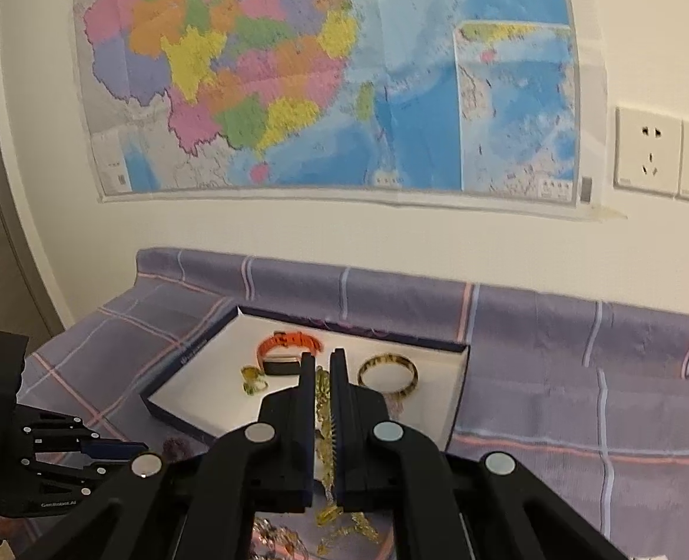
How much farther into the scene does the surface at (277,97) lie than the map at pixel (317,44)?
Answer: 56 millimetres
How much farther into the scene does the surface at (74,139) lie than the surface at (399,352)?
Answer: 282 millimetres
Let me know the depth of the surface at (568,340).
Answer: 376 millimetres
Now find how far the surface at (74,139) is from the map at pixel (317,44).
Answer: 713 millimetres
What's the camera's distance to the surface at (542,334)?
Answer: 389 millimetres
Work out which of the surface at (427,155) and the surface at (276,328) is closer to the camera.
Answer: the surface at (427,155)
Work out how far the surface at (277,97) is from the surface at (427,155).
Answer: 206 millimetres
